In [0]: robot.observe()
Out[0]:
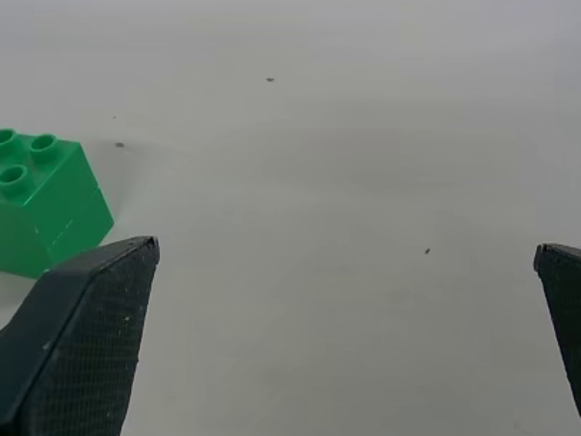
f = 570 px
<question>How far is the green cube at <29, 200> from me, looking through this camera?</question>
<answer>Approximately 18.0 centimeters</answer>
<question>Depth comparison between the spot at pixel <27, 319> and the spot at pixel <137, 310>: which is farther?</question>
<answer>The spot at pixel <137, 310></answer>
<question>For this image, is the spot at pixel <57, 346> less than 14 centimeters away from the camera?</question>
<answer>Yes</answer>
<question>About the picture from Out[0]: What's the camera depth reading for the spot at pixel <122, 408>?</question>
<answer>Approximately 8.3 centimeters</answer>
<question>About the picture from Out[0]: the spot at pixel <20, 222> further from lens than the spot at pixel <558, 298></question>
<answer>Yes</answer>
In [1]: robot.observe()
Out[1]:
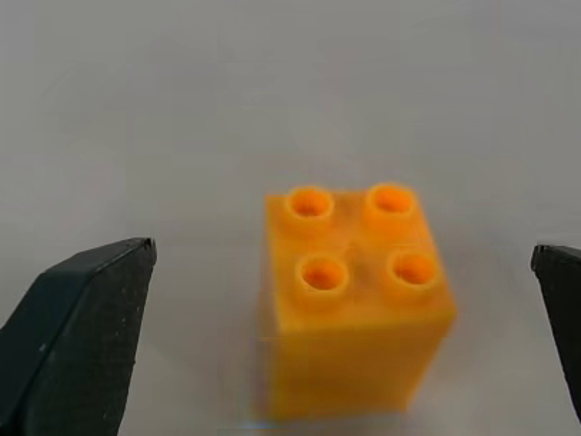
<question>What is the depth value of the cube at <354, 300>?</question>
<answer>Approximately 10.6 centimeters</answer>
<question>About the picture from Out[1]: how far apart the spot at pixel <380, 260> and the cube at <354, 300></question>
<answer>Approximately 1.1 centimeters</answer>
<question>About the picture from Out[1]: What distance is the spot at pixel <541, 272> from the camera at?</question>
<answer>Approximately 9.9 centimeters</answer>
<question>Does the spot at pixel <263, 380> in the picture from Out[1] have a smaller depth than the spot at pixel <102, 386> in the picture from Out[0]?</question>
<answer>No</answer>
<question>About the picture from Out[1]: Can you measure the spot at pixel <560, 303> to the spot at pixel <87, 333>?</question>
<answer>Approximately 7.4 centimeters</answer>
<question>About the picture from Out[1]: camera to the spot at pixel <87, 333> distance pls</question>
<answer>Approximately 7.1 centimeters</answer>
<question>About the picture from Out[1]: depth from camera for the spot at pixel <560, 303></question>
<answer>Approximately 9.2 centimeters</answer>
